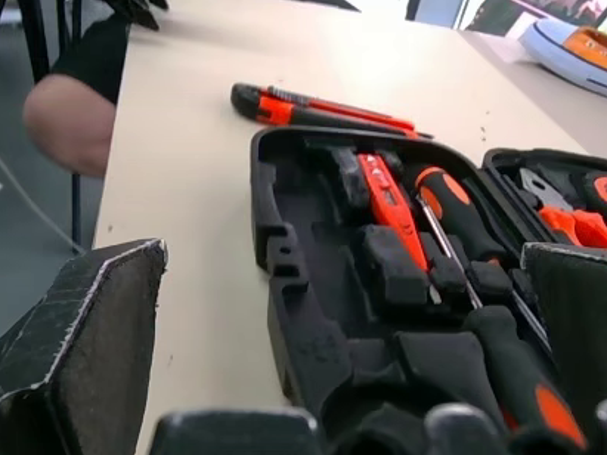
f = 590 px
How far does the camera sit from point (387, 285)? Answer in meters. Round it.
roughly 0.26 meters
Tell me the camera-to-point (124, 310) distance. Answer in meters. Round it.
roughly 0.08 meters
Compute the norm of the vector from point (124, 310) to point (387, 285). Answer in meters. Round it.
roughly 0.19 meters
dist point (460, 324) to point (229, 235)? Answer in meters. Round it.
roughly 0.13 meters
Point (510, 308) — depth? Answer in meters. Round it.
roughly 0.27 meters
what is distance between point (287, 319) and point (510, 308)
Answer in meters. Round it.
roughly 0.11 meters
